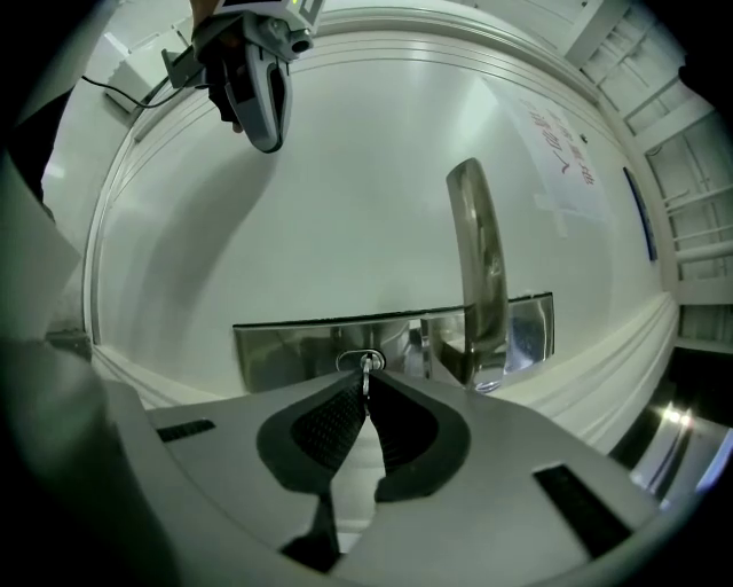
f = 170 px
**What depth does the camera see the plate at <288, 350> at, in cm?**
Around 14.4 centimeters.

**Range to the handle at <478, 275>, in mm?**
Maybe 80 millimeters.

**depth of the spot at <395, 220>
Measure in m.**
Around 0.153 meters.

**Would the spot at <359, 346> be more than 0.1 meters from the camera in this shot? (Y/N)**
Y

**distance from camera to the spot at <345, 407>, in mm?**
78 millimeters or so.

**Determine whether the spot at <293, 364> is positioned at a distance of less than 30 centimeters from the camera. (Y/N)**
Y

